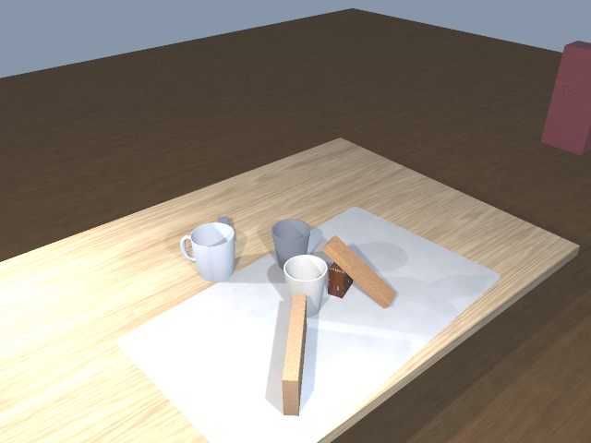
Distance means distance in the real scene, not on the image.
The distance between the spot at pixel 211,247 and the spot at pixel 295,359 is 33.6 centimeters.
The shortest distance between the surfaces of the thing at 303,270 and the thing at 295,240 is 6.4 centimeters.
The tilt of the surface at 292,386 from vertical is 0 degrees.
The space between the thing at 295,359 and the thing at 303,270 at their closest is 1.7 centimeters.
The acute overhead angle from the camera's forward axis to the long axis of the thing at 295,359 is 5 degrees.
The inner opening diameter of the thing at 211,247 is 8.9 centimeters.
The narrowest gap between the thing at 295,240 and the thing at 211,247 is 7.8 centimeters.
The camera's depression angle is 33 degrees.
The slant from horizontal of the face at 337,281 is 90 degrees.
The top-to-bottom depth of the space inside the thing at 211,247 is 9.2 centimeters.
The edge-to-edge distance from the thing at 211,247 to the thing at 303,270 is 14.1 centimeters.
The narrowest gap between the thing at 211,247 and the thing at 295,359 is 19.8 centimeters.
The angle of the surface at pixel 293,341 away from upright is 90 degrees.
